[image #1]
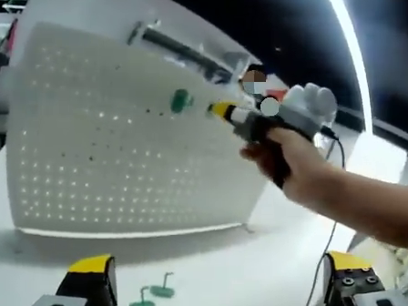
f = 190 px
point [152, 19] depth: 71 inches
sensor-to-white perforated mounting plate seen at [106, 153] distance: 12 inches
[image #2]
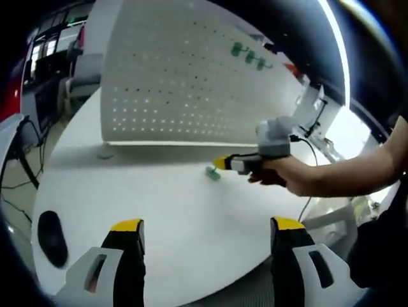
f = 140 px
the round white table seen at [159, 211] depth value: 9 inches
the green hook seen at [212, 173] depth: 14 inches
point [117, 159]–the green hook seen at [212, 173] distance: 10 inches
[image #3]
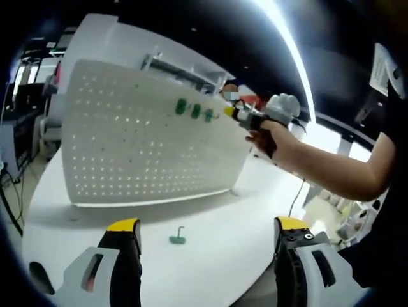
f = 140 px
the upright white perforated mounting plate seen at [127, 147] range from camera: 11 inches
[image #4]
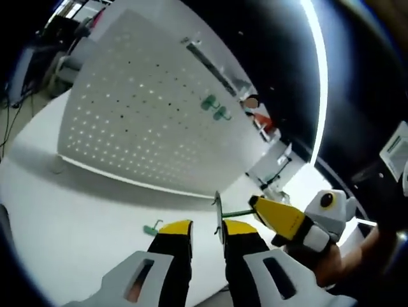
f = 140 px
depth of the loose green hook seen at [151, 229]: 11 inches
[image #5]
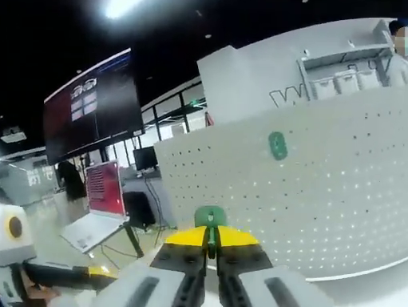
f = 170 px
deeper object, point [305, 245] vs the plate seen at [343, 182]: point [305, 245]
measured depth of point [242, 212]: 12 inches
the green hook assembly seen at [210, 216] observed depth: 5 inches
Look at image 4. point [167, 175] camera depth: 16 inches
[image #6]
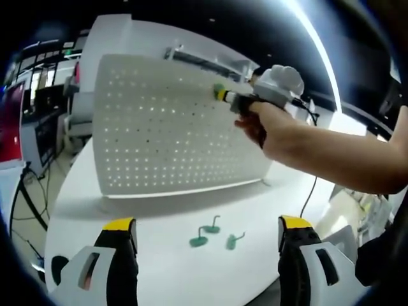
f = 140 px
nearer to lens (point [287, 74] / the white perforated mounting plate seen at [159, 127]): point [287, 74]
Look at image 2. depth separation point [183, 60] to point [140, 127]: 3 inches
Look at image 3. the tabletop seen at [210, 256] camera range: 11 inches
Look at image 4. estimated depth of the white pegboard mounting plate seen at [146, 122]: 11 inches
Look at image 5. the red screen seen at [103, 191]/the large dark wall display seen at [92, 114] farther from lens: the red screen
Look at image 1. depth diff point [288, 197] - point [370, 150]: -136 inches
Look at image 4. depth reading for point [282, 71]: 82 inches
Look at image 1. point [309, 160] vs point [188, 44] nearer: point [309, 160]
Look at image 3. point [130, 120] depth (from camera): 11 inches
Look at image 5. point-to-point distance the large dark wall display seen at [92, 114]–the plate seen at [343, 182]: 31 inches
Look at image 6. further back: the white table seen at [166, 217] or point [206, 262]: the white table seen at [166, 217]
